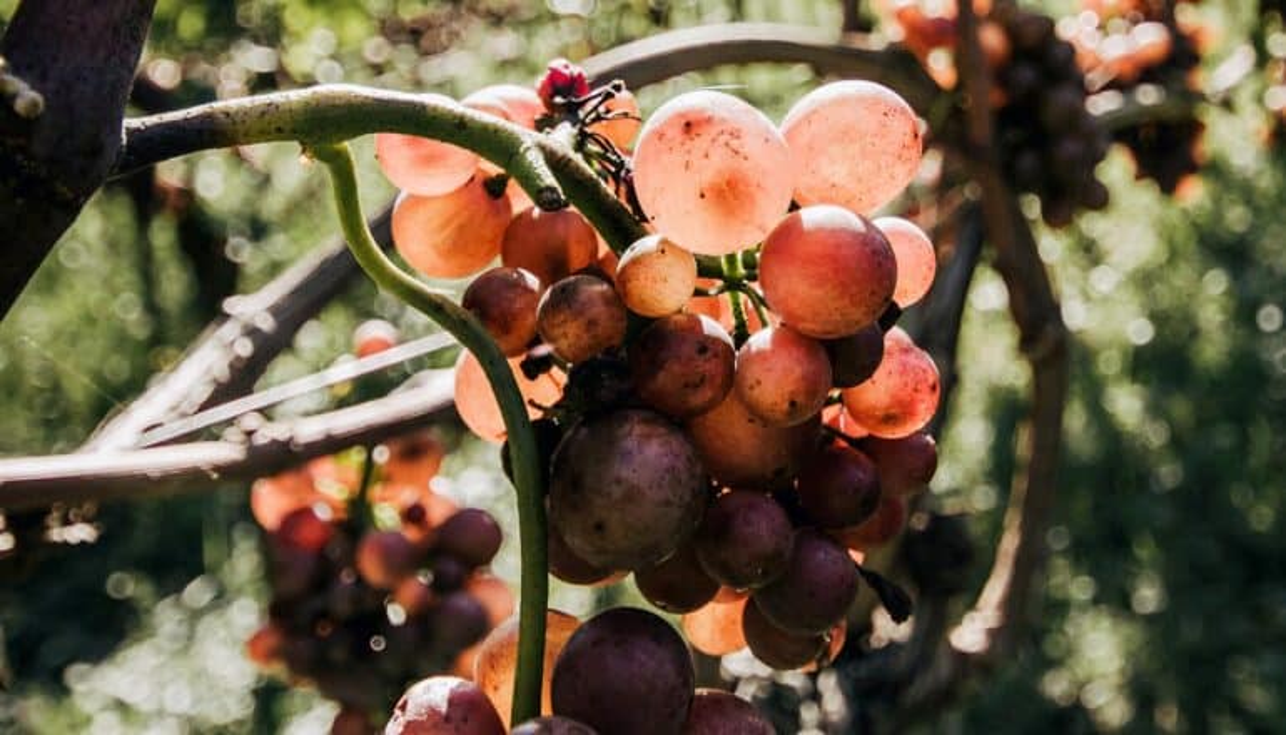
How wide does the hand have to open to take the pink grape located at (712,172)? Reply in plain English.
1.7 cm, roughly.

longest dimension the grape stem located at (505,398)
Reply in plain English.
I make the grape stem located at (505,398) about 6.6 cm.

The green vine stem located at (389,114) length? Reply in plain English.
Looks like 6.3 cm.

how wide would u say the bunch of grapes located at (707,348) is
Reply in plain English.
It measures about 5.7 cm.

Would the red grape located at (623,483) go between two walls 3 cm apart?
yep

